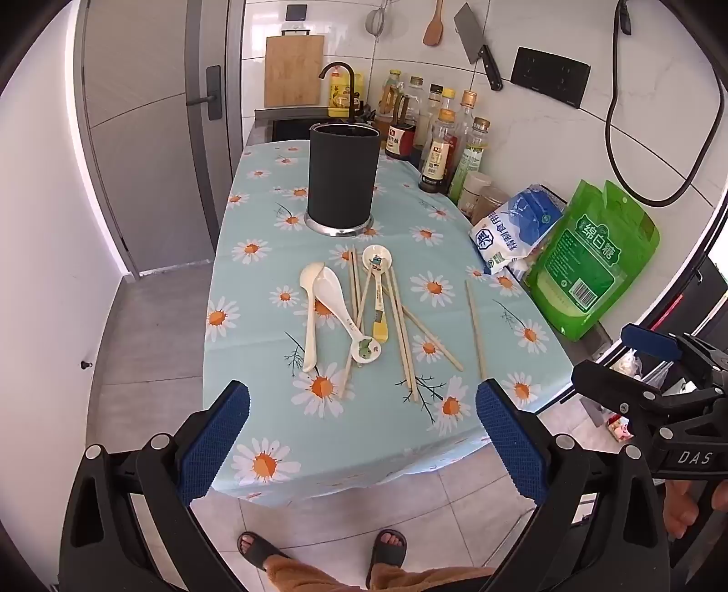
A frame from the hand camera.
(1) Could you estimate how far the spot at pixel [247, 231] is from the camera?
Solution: It's 42.8 cm away.
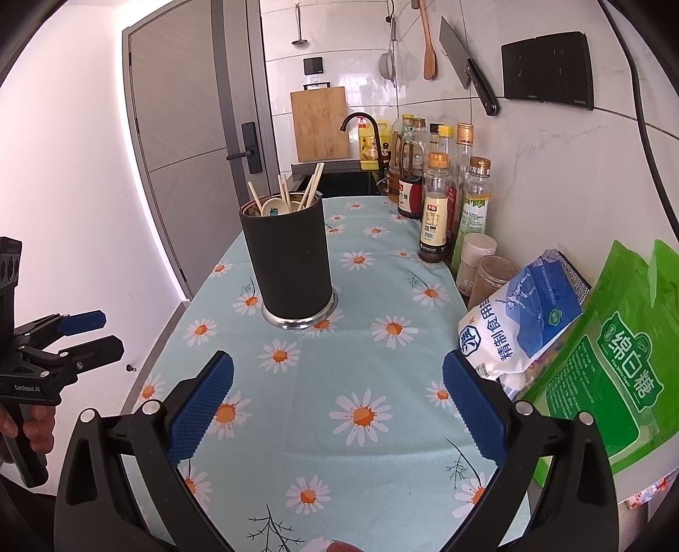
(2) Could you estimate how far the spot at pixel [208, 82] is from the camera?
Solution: It's 92.3 cm away.
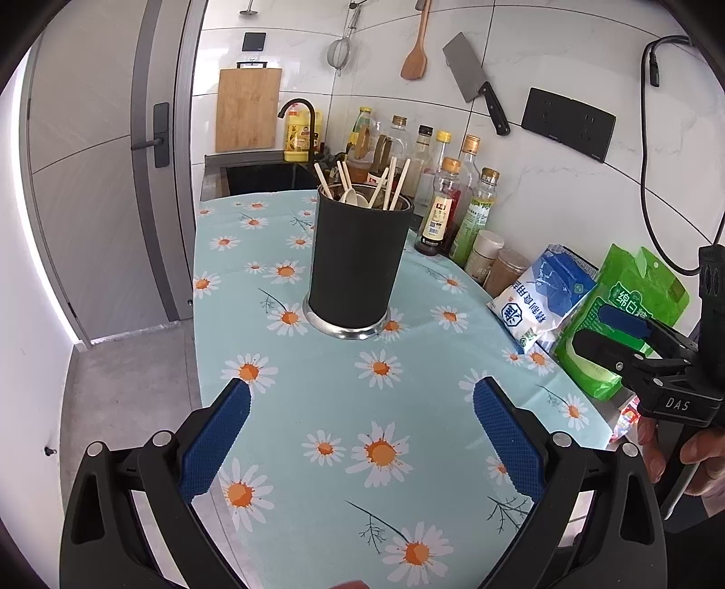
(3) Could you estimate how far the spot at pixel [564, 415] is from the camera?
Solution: It's 28.9 cm away.
